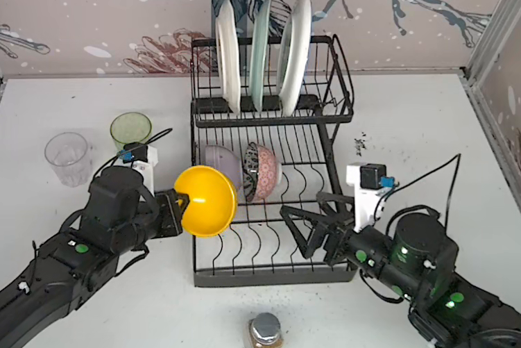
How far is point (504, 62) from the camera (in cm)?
117.9
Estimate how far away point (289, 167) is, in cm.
104.0
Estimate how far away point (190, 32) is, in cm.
119.9
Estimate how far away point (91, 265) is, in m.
0.60
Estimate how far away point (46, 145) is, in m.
1.00
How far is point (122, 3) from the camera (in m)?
1.13
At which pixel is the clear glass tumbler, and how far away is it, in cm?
(68, 153), 104.9 cm
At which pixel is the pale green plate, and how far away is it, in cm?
(260, 39), 77.7 cm
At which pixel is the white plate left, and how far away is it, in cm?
(226, 42), 78.1 cm
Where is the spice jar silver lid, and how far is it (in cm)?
(265, 342), 73.4 cm
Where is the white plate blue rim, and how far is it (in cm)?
(295, 60), 77.4 cm
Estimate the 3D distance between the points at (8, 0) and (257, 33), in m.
0.62
